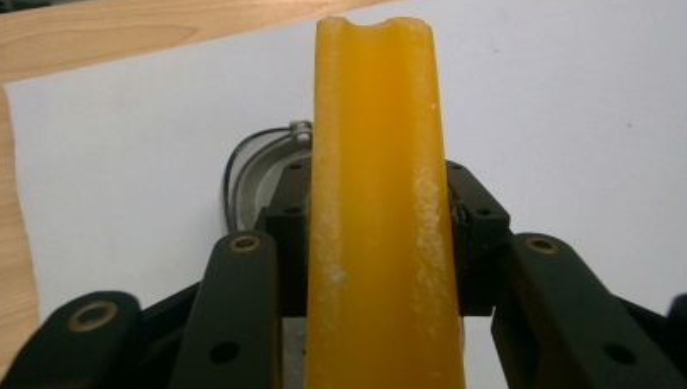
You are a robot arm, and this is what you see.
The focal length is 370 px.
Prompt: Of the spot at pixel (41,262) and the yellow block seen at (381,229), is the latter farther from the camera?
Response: nope

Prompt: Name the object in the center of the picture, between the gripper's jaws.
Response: A yellow grooved block

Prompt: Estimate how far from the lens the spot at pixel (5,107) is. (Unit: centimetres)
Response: The spot at pixel (5,107) is at a depth of 21.6 centimeters.

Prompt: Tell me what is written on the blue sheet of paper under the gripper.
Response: The sheet of paper is white, not blue, and no writing is visible on it.

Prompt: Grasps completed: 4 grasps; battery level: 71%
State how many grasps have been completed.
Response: 4 grasps have been completed.

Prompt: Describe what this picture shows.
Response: A black robotic gripper holds a long, grooved, waxy-looking piece above a white sheet of paper lying on a wooden surface.

